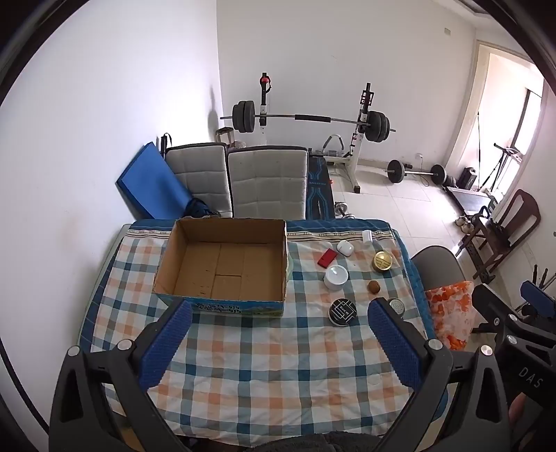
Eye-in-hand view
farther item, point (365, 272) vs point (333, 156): point (333, 156)
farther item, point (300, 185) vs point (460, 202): point (460, 202)
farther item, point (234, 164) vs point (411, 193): point (411, 193)
